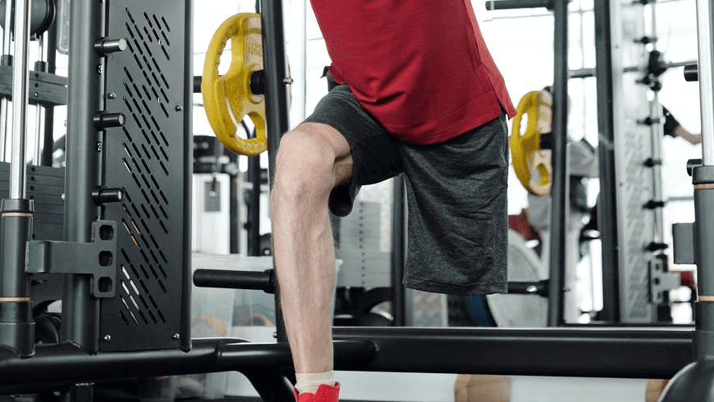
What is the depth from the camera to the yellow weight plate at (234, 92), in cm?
338.1
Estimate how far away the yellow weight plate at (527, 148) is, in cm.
452.0
